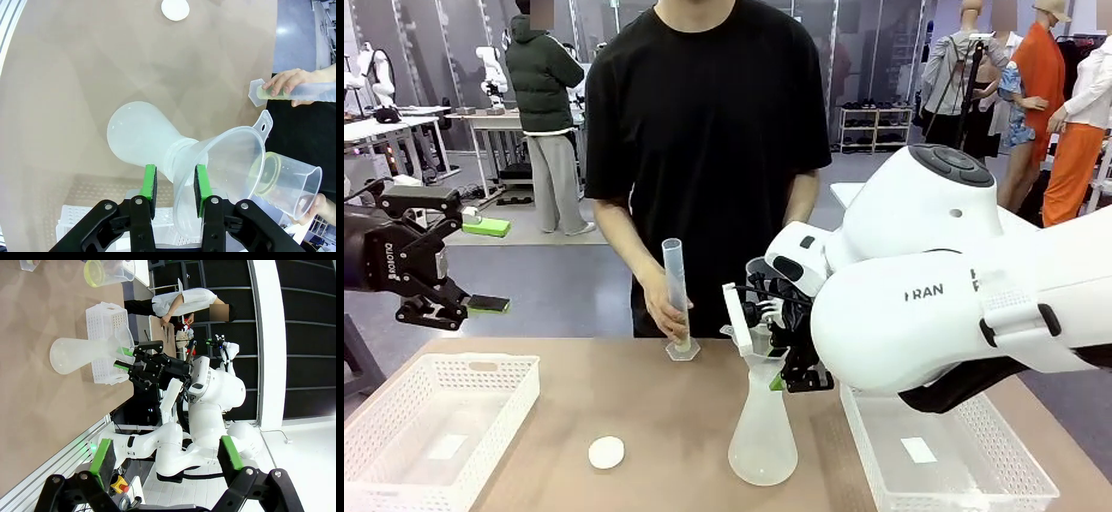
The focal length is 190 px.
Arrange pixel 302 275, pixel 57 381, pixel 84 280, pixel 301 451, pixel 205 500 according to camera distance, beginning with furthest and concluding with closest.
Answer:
pixel 302 275, pixel 301 451, pixel 205 500, pixel 84 280, pixel 57 381

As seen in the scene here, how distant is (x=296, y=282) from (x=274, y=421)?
3.895 metres

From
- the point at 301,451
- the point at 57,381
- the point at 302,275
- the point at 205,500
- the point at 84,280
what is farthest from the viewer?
the point at 302,275

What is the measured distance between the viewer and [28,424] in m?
0.358

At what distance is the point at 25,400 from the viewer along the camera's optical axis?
355 millimetres

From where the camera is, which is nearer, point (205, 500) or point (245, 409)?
point (205, 500)

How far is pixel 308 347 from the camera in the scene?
4000mm

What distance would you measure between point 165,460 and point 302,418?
5.367 metres

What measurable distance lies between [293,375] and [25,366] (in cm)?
540.2

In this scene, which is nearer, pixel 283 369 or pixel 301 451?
pixel 301 451

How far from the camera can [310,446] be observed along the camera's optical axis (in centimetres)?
330.1

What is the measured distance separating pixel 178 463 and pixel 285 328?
15.731ft

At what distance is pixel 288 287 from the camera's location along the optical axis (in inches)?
148.21

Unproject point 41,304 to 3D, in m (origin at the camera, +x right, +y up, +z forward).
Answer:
(-0.331, 0.224, 0.388)

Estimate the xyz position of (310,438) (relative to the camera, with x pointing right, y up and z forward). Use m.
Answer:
(3.501, -1.191, 3.577)

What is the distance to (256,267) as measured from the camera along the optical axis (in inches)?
150.69

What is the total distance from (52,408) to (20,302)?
290 millimetres

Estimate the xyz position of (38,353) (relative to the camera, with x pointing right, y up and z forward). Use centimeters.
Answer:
(-32.5, 9.1, 39.5)

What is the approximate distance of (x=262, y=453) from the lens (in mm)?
3579

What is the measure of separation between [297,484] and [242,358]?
3359 mm

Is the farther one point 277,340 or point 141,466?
point 277,340

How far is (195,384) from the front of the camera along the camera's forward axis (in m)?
0.418

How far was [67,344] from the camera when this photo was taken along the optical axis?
1.477ft
